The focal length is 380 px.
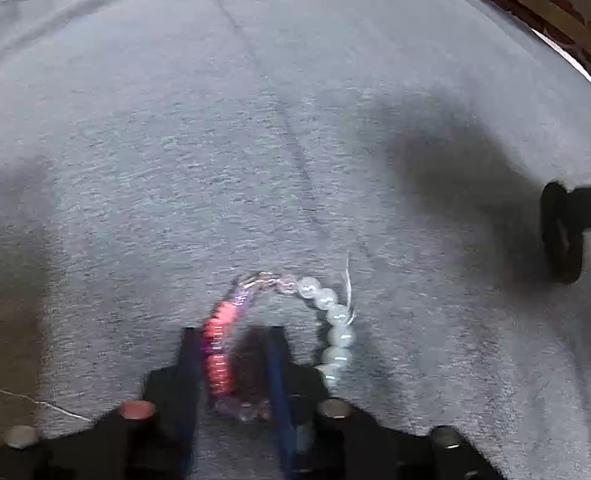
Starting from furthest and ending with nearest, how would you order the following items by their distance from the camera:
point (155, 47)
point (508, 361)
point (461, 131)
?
point (155, 47) → point (461, 131) → point (508, 361)

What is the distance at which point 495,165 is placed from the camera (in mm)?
195

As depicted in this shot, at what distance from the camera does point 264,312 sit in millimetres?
132

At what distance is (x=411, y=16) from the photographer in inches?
12.71

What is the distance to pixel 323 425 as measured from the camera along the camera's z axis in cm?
7.6

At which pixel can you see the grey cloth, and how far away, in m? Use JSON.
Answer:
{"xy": [229, 128], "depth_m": 0.184}

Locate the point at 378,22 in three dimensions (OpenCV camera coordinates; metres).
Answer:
(0.083, -0.196, 0.297)

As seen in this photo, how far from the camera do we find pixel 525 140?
0.722 ft

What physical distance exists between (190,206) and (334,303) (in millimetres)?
72

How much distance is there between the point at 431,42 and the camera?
287 millimetres

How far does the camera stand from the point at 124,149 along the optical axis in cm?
17.1

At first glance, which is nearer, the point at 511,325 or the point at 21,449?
the point at 21,449

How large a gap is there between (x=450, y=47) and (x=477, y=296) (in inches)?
9.91

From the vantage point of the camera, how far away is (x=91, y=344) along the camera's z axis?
119 mm

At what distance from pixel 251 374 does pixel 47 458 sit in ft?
0.241

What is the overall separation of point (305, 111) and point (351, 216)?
72mm

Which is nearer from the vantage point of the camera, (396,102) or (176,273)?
(176,273)

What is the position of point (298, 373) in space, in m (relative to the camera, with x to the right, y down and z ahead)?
(0.002, 0.036, 0.097)
